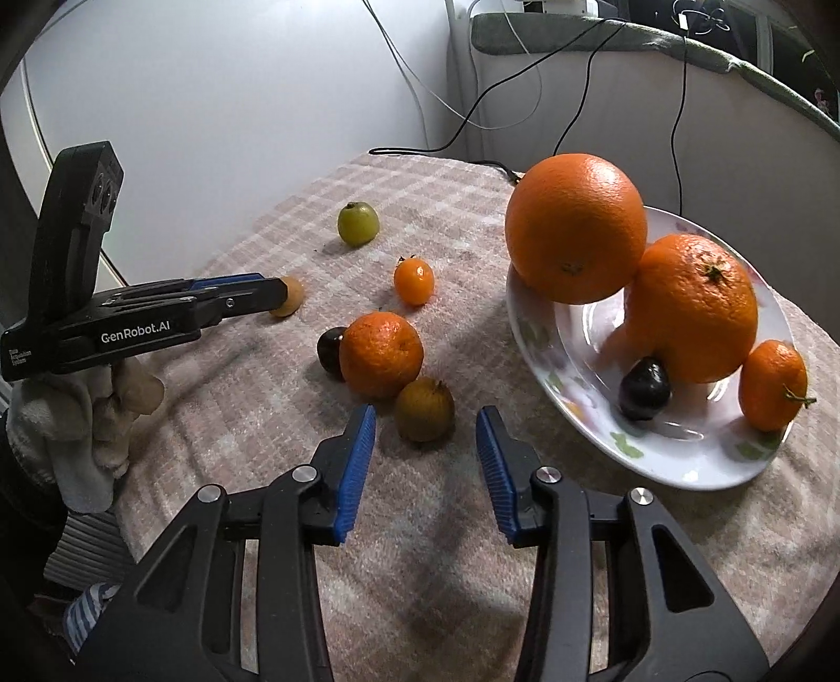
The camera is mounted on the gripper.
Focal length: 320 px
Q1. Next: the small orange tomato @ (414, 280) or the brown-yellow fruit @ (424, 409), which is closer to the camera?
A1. That would be the brown-yellow fruit.

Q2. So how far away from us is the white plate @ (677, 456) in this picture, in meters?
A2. About 0.086 meters.

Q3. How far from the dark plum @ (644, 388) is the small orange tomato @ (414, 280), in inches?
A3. Best guess: 5.2 inches.

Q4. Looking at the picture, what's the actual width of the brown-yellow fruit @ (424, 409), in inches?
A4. My estimate is 1.0 inches.

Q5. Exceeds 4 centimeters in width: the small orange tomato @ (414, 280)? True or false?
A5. false

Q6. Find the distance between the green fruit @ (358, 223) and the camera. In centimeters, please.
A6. Approximately 23.3 centimeters.

